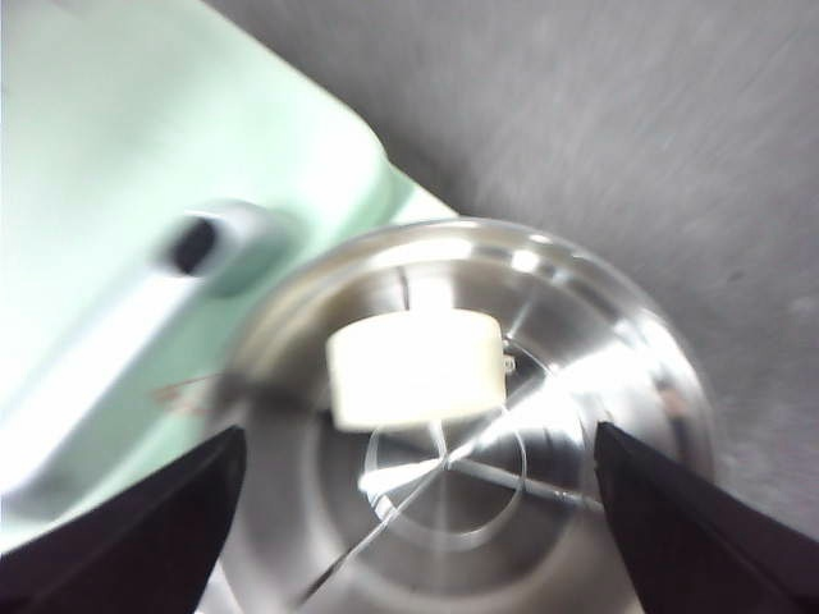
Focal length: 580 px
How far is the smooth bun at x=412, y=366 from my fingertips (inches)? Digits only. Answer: 2.4
